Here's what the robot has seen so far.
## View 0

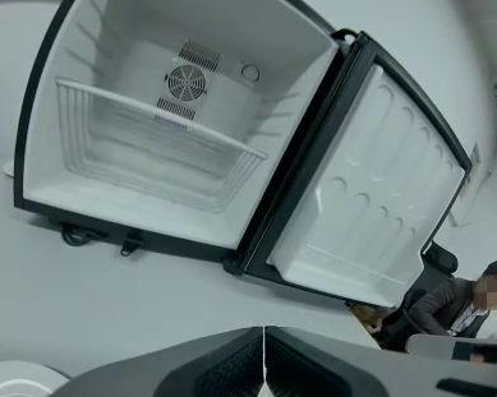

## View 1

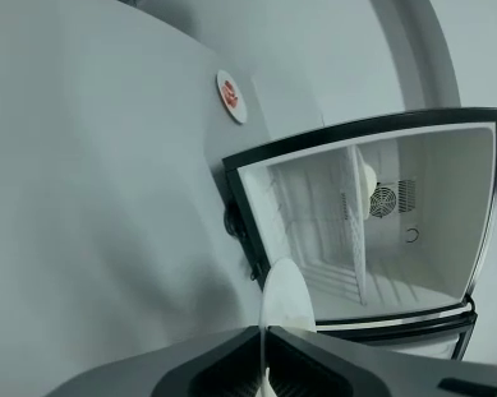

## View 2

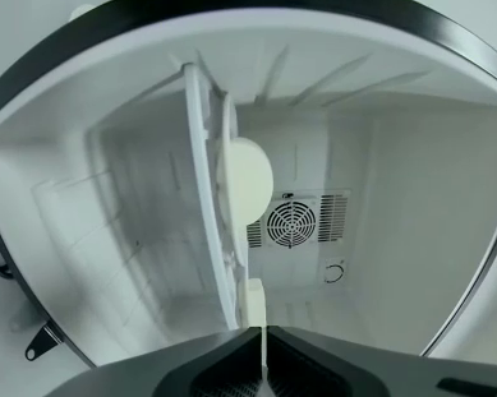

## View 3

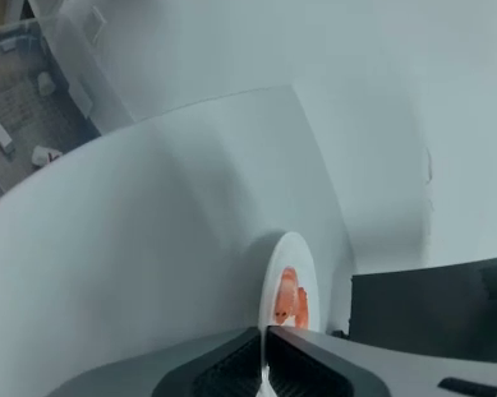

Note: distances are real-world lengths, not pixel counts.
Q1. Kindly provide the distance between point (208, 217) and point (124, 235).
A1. I'd say 50 mm.

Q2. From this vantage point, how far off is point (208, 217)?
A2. It's 115 mm away.

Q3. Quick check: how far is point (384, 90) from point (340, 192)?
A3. That's roughly 241 mm.

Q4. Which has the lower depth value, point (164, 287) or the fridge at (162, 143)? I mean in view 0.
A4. Looks like point (164, 287).

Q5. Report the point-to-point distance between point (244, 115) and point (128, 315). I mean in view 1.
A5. Just about 557 mm.

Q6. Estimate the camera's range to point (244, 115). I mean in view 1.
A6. I'd estimate 566 mm.

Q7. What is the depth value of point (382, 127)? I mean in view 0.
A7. Estimated at 281 mm.

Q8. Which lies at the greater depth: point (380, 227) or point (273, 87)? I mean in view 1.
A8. The farther one is point (273, 87).

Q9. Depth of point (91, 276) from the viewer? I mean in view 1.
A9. Maybe 134 mm.

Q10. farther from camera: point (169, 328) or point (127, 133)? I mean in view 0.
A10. Probably point (127, 133).

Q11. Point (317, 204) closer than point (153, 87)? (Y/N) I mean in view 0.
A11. Y

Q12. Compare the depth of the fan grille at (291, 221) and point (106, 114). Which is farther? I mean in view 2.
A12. The fan grille at (291, 221) is deeper.

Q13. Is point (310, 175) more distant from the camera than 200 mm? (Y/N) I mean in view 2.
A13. Y

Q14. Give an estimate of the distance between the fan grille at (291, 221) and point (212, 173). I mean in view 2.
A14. ~210 mm

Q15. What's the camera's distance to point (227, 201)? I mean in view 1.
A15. Its depth is about 379 mm.

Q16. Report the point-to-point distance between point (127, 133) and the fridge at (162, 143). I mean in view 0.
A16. I get 87 mm.

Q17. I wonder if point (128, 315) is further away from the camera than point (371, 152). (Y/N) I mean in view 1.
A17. N

